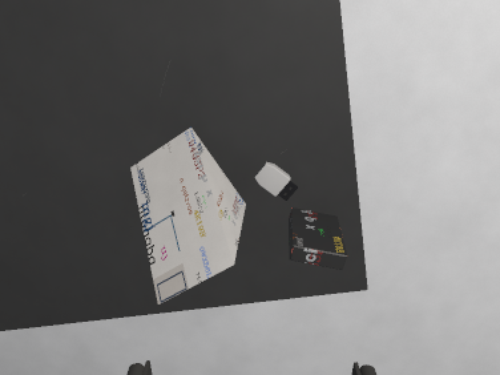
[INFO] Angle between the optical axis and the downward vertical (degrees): 22
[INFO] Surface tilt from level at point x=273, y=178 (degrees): 1
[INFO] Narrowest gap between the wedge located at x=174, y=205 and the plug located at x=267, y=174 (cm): 2
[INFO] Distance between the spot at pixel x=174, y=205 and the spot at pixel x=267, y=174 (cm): 7
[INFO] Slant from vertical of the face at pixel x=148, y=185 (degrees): 39
